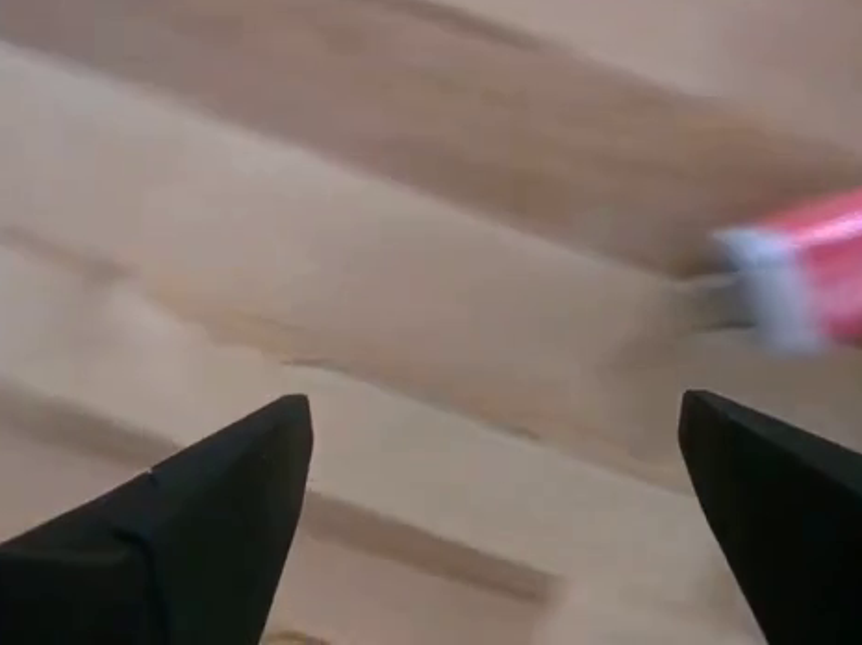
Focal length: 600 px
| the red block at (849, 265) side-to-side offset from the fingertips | Right 75 millimetres. |
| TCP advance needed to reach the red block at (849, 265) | 27 millimetres. |
